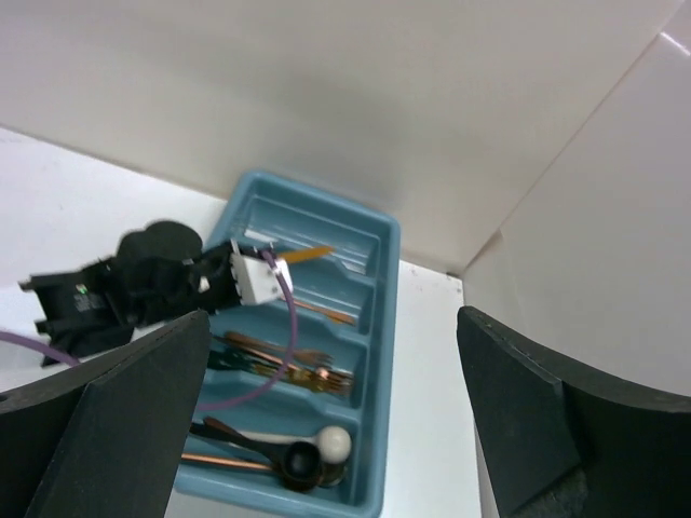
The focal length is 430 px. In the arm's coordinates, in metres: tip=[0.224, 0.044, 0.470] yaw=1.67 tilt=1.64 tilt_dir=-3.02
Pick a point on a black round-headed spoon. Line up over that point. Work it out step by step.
Black round-headed spoon: at (296, 461)
Spot straight below the gripper: below the image
Gap right in the image ≈ 0.073 m
Gap up in the image ≈ 0.093 m
Image right, in the arm's axes = (cos(yaw), sin(yaw)) = (cos(1.67), sin(1.67)) = (-0.099, 0.995)
Image up, in the arm's axes = (-sin(yaw), cos(yaw)) = (-0.995, -0.099)
Move = gap right × image right + gap up × image up = 0.073 × (-0.099, 0.995) + 0.093 × (-0.995, -0.099) = (-0.100, 0.063) m
Goal = tip + move = (0.224, 0.044) + (-0.100, 0.063) = (0.124, 0.107) m
Length of the move = √((-0.100)² + 0.063²) = 0.118 m
Lined up before the move (within 0.02 m)? 0.118 ≥ 0.02, so no
